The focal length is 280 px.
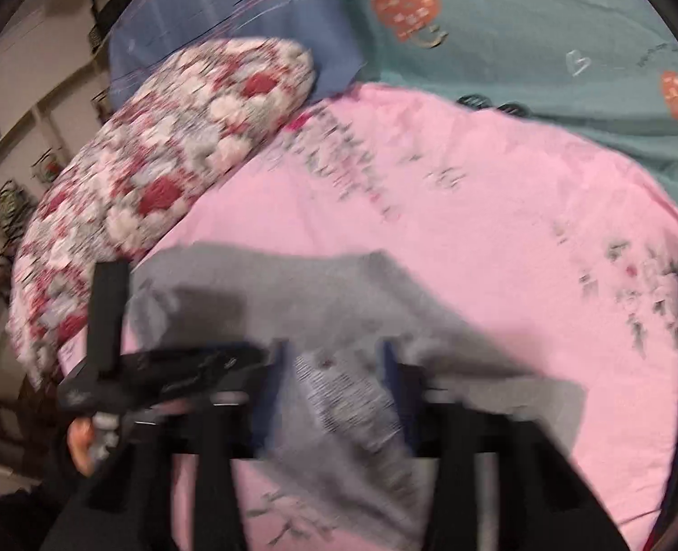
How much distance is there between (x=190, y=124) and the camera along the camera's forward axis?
388 mm

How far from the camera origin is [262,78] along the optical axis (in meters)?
0.421

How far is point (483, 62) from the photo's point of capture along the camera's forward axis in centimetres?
35.4

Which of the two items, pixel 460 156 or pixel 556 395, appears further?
pixel 460 156

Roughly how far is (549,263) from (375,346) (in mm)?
234

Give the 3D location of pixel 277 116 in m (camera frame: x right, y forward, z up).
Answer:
(-0.122, 0.477, 0.316)

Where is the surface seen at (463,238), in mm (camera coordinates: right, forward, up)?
(146, 303, 43)

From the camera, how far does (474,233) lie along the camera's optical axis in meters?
0.303

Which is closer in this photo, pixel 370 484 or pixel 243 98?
pixel 370 484

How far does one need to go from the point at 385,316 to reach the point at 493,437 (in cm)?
19.2

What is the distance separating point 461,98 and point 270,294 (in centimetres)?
50.7

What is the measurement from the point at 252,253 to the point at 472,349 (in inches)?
10.25

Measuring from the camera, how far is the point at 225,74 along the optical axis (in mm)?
410

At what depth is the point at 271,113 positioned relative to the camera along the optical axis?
1.507 ft

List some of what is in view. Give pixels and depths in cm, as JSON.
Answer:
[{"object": "printed cuff", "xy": [339, 386], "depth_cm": 22.7}, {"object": "pants", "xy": [271, 292], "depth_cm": 29.1}]

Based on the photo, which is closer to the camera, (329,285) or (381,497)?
(381,497)

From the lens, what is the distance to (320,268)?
295 millimetres

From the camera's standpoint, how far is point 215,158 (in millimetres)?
413
